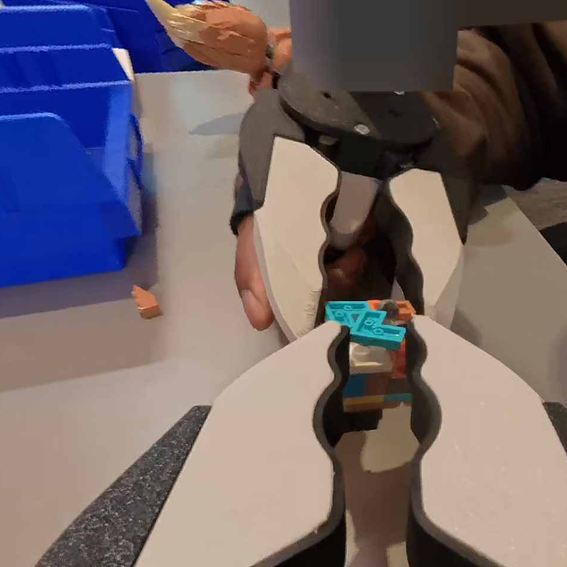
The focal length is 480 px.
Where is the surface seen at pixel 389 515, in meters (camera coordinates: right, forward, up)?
(0.046, 0.192, -0.102)

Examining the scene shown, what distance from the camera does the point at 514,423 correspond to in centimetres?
7.9

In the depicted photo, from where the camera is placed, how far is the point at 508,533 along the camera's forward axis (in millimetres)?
59

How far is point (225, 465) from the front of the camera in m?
0.081

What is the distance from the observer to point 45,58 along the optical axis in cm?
44.8

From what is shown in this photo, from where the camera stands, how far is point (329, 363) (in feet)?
0.346

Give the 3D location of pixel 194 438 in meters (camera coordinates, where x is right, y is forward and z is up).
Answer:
(-0.016, 0.088, -0.029)

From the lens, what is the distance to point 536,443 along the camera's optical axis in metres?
0.074

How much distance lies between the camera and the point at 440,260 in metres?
0.180

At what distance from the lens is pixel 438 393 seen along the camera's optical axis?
0.090 meters

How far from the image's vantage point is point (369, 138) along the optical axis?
0.701 feet

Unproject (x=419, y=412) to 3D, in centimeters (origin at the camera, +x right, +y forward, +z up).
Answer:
(2.9, 9.6, -2.8)
